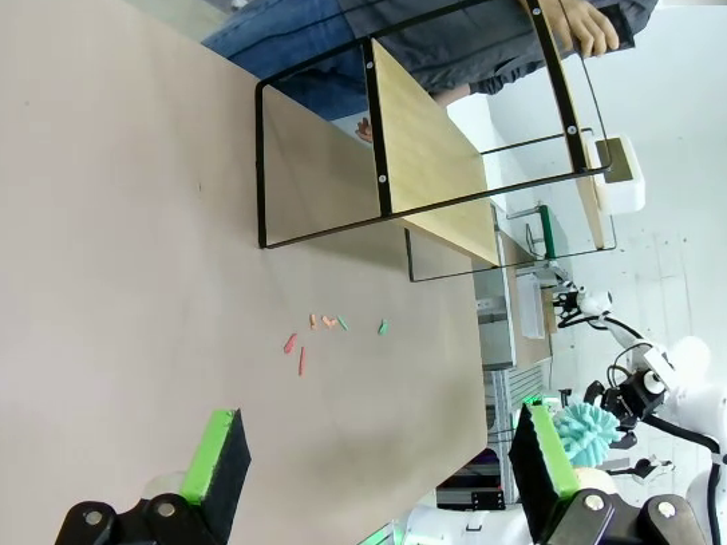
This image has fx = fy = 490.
Going by depth from the camera, is pixel (97, 99) the nearer one relative to pixel (550, 221)?
[A] Yes
[B] No
Answer: [A] Yes
Does pixel (36, 35) lie farther from the camera than pixel (652, 153)?
[A] No
[B] Yes
Answer: [A] No
Is pixel (267, 214) further away from the camera than pixel (712, 205)?
[A] No
[B] Yes
Answer: [A] No
What's the camera's distance to pixel (676, 55)?
[A] 7.8 feet
[B] 16.5 feet
Answer: [A] 7.8 feet
